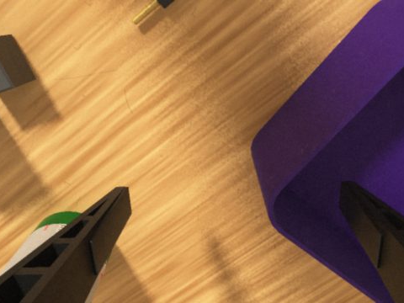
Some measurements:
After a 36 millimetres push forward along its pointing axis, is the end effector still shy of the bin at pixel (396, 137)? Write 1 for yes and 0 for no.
1
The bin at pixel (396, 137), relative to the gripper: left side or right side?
right
